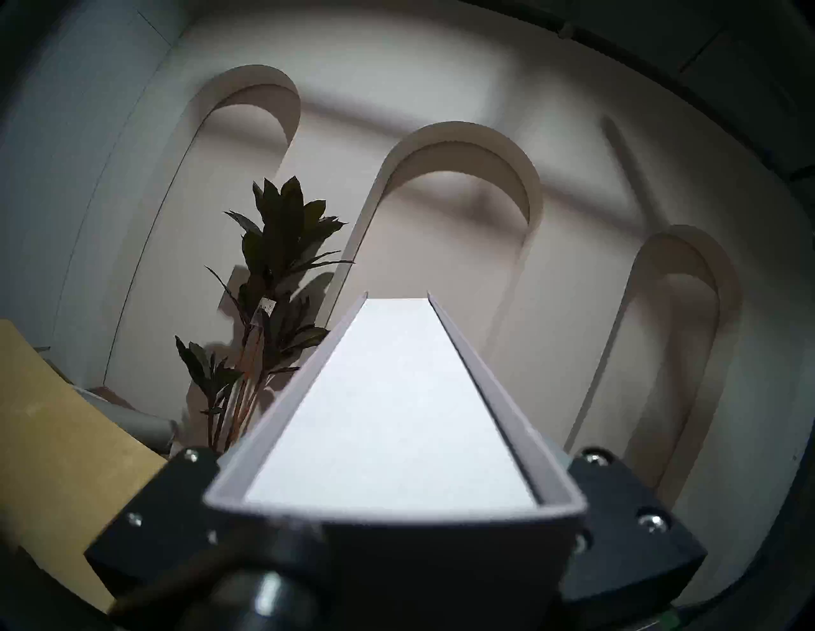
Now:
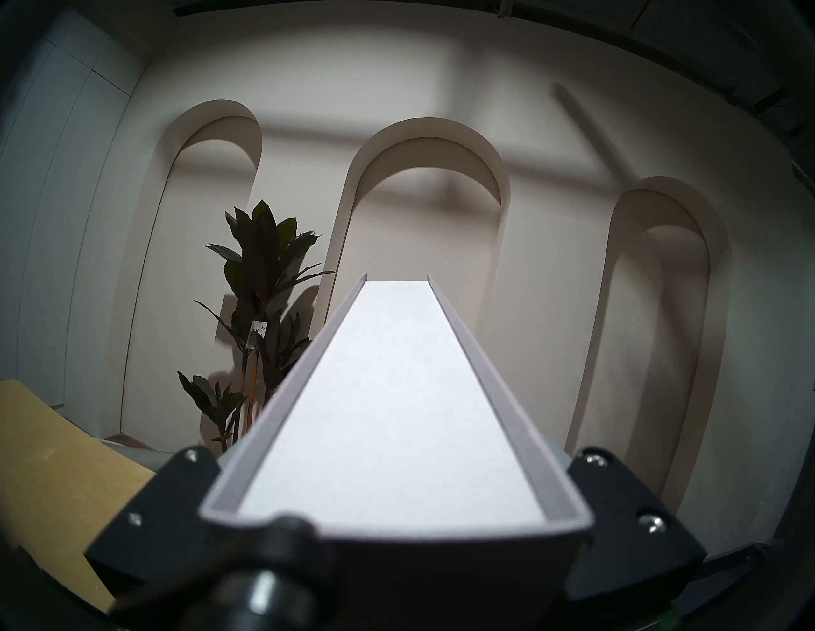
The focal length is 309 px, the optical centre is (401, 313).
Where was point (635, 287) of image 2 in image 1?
[644, 329]
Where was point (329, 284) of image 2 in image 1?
[344, 273]
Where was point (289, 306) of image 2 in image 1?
[300, 288]
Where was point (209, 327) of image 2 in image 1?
[213, 295]
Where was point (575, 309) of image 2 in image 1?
[585, 342]
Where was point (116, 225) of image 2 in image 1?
[134, 174]
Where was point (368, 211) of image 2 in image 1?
[395, 207]
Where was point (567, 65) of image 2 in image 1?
[618, 98]
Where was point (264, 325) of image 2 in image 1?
[272, 303]
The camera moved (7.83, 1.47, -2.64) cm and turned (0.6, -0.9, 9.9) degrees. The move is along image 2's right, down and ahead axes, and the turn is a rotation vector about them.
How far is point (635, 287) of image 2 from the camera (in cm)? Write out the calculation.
Same point in image 1: (644, 329)
Lens distortion: too large to triangulate
Estimated depth ≈ 153.4 cm
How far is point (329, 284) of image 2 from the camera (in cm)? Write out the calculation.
Same point in image 1: (344, 273)
Lens distortion: small
Without the rotation = (344, 273) rotated by (-0.6, 0.9, -9.9) degrees = (343, 286)
Parallax in x = 343 - 329 = 14 px
Pixels from centre = 343 - 401 = -58 px
Depth = (focal length * move right - pixels from centre * move ahead) / parallax = (309 * 7.83 - (-58) * (-2.64)) / 14 = (2419.47 - 153.12) / 14 = 2266.35 / 14 = 161.9 cm
